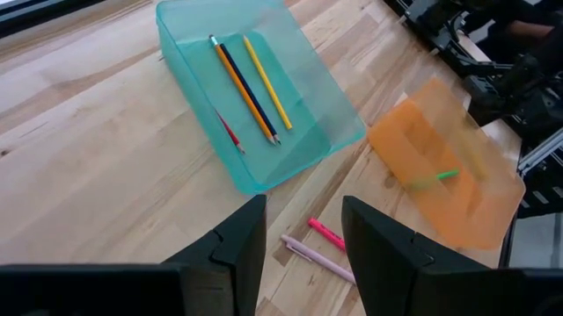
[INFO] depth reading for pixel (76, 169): 30 cm
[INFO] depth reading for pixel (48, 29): 33 cm
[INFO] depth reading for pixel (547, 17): 52 cm
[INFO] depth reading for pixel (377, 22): 63 cm
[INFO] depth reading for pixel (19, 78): 30 cm
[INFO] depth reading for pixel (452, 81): 67 cm
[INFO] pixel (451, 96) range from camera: 52 cm
